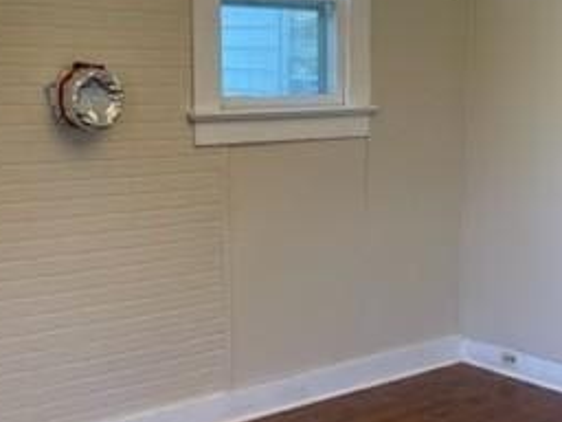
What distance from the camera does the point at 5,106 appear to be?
11.8ft

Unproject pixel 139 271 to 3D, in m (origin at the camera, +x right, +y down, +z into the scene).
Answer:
(-0.53, 0.23, 3.98)

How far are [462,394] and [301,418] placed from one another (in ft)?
2.59

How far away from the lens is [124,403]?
401 centimetres

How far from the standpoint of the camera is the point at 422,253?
4.88 m

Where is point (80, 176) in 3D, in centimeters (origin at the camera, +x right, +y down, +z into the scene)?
(-71, -12, 378)

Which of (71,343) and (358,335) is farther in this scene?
(358,335)

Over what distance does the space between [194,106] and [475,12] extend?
1.59 metres

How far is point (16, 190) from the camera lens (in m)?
3.64

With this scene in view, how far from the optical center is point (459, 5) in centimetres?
484

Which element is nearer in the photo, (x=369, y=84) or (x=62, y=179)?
(x=62, y=179)

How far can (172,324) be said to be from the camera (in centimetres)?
409

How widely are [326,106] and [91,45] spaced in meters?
1.10

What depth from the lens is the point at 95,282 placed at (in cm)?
387

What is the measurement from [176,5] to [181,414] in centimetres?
160

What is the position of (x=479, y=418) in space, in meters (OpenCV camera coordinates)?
(0.85, 0.89, 4.31)

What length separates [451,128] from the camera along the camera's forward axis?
16.0ft

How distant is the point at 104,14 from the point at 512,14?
192 cm

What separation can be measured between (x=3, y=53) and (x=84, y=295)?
35.7 inches

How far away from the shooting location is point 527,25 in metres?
4.60
